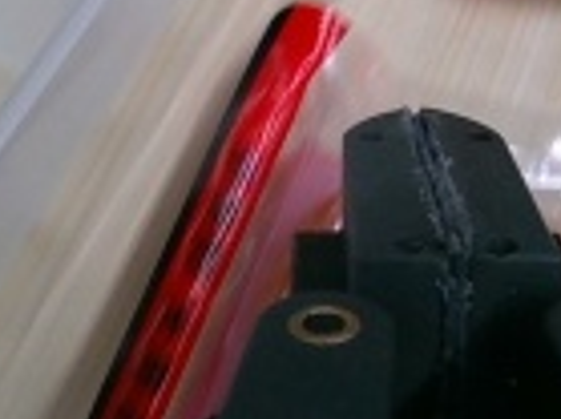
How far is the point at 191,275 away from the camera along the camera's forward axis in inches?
5.99

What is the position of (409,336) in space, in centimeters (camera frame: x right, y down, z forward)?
(1.1, 1.0, 7.2)

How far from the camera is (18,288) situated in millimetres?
161

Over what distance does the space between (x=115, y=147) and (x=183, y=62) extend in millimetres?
23

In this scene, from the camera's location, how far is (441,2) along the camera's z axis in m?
0.189

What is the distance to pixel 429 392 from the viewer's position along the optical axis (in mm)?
74

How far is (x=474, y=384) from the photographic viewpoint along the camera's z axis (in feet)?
0.241

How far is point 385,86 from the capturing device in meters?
0.180

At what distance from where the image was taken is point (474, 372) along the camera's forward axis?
0.073 m

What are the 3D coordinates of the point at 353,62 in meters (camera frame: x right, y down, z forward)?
(0.015, -0.030, 0.177)

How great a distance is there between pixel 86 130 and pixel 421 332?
0.112 meters

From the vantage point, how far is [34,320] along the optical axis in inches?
6.25

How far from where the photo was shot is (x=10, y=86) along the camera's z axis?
175mm

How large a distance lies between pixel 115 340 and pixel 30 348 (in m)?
0.014

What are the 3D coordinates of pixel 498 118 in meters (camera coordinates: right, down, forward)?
(0.045, -0.019, 0.179)

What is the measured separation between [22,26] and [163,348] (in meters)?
0.076

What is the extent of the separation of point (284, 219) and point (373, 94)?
36 mm
